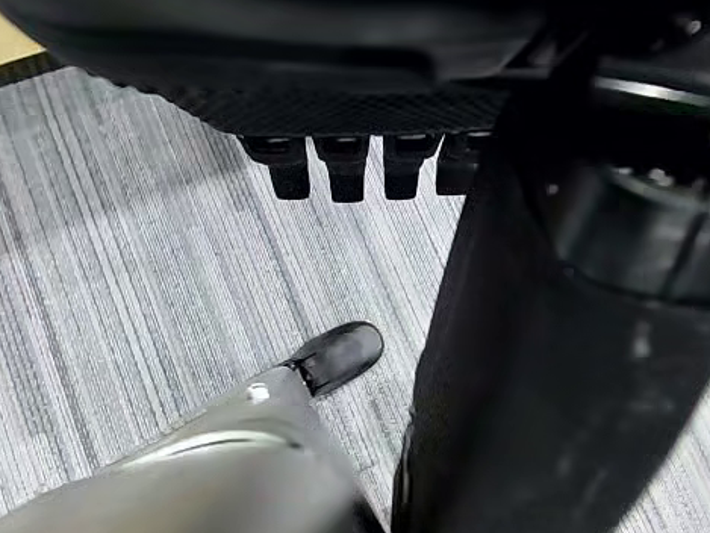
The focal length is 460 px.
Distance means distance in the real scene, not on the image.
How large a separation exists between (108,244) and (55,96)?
22.4 cm

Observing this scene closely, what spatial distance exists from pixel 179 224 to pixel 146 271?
0.074 meters

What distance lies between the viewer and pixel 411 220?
658 mm

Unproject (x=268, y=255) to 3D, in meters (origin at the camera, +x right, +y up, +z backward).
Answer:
(-0.116, 0.015, -0.632)

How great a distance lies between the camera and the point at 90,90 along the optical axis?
2.139ft

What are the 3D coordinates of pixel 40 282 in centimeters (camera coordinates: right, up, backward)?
(-39.7, -2.0, -60.6)

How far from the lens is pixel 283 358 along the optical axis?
2.003ft

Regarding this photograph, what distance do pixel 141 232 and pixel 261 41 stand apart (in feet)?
2.085

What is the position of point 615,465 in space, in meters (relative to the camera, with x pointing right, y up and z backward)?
(0.028, -0.022, -0.050)

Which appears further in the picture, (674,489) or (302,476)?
(674,489)

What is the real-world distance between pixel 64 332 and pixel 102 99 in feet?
1.044

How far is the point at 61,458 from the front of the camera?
1.888 ft

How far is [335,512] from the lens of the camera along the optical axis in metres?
0.092

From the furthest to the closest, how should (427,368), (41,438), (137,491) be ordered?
1. (41,438)
2. (137,491)
3. (427,368)

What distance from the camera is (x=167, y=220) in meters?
0.630

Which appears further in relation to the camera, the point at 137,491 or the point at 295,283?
the point at 295,283

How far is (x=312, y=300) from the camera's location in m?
0.627

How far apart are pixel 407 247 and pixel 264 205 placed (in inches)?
8.25

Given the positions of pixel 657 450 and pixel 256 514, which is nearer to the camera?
pixel 657 450

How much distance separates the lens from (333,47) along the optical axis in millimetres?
50

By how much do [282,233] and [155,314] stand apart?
0.629ft

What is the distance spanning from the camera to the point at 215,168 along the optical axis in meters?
0.647

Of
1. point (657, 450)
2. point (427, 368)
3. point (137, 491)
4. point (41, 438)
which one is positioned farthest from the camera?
point (41, 438)
